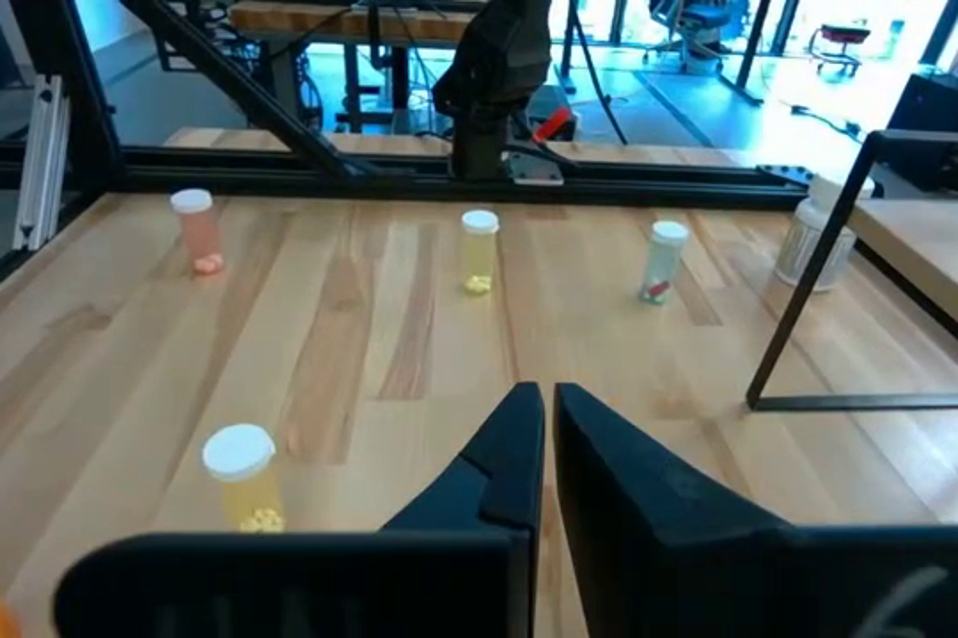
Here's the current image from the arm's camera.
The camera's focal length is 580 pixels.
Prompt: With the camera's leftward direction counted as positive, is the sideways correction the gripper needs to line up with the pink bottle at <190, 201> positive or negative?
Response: Positive

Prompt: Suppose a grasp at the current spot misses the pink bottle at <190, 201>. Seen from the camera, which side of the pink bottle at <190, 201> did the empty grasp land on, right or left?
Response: Right

